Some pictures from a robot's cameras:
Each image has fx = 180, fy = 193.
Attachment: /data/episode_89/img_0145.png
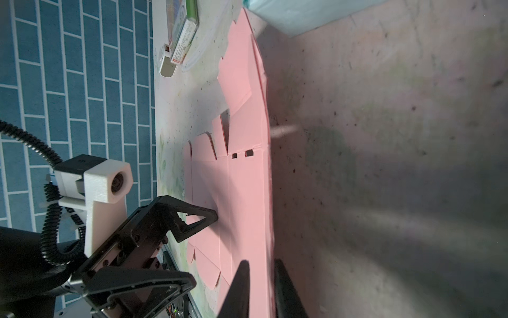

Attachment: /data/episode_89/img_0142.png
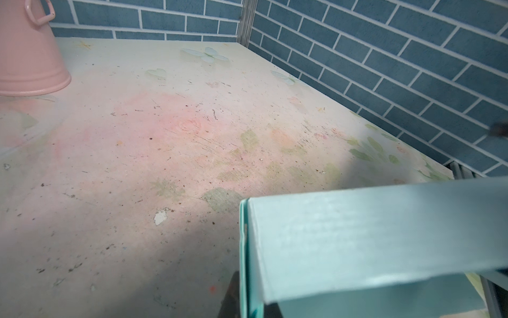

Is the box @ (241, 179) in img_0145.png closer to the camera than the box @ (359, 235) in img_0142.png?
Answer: No
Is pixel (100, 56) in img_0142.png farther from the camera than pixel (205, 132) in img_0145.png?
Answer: Yes
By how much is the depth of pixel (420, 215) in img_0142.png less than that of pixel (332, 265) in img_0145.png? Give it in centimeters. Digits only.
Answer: 4.0
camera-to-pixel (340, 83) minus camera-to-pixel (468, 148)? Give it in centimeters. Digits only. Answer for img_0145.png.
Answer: 3.8
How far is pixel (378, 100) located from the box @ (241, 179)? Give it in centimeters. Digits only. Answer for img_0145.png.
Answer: 11.5
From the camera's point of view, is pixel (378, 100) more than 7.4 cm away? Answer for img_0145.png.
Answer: Yes
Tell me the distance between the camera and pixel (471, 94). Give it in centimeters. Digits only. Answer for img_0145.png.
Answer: 6.9
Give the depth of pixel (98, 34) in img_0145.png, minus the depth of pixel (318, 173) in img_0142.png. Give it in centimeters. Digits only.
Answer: 26.5
